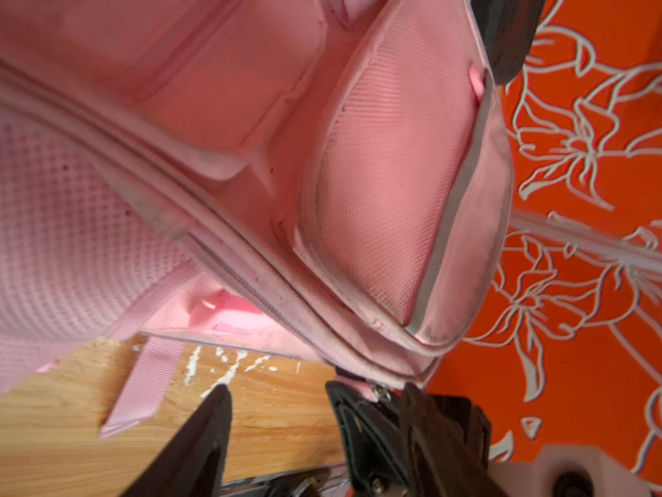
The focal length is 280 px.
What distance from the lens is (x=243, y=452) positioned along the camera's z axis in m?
0.341

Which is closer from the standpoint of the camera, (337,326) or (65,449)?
(337,326)

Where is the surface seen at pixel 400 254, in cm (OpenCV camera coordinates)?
(3.4, 0.2, 14.2)

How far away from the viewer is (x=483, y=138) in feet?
0.650

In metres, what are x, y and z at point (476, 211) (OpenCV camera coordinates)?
(0.095, -0.023, 0.189)

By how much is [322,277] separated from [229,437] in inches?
2.25

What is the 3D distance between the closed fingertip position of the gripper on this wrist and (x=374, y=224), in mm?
73

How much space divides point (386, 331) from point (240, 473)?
347 mm

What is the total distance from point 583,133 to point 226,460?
72.9cm

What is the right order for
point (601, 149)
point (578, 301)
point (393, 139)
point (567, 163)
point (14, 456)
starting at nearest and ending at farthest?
point (393, 139) → point (14, 456) → point (601, 149) → point (567, 163) → point (578, 301)

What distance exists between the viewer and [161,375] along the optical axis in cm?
21.8

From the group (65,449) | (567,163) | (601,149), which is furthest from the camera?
(567,163)

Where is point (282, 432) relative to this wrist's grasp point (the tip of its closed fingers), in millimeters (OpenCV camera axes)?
(-62, 190, 295)

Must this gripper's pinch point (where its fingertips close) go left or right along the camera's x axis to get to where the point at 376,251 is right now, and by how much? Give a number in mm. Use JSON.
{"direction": "right", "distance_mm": 28}

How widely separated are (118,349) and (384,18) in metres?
0.250

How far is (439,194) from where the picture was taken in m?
0.167

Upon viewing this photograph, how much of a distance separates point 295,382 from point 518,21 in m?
0.467

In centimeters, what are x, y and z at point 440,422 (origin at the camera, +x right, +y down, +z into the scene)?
(5.5, 8.2, 14.8)

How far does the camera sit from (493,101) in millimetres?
213

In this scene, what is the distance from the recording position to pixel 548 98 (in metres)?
0.526

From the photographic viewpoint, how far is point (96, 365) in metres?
0.180

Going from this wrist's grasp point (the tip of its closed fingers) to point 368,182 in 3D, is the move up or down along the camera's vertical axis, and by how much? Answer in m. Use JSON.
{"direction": "up", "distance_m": 0.077}

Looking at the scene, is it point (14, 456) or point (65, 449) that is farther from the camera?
point (65, 449)

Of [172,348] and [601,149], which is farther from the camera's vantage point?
[601,149]

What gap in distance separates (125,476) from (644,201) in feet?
2.991

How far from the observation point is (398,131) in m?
0.143

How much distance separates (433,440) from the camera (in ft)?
0.239
